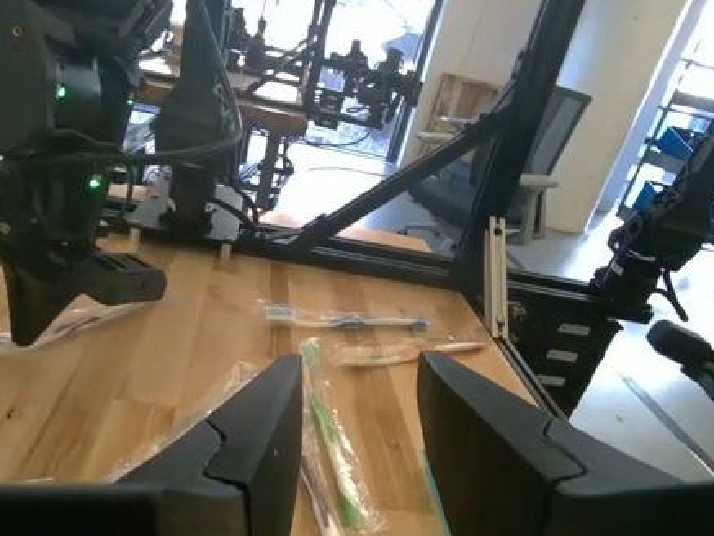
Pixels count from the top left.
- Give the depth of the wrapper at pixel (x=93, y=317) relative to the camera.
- about 17.3 inches
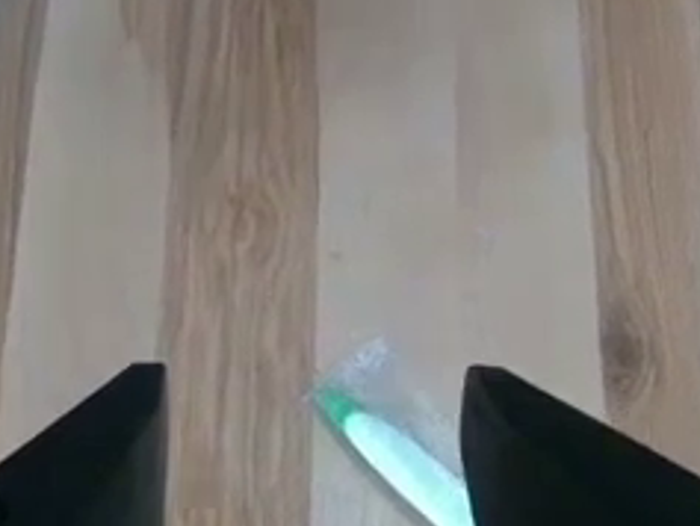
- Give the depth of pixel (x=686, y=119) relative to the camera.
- about 13.1 inches
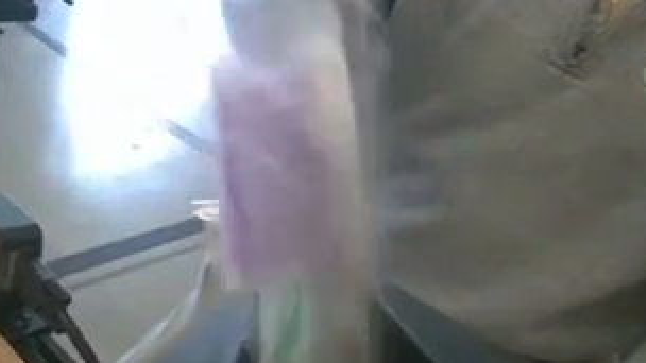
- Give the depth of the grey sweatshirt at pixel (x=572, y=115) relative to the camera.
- about 21.4 inches
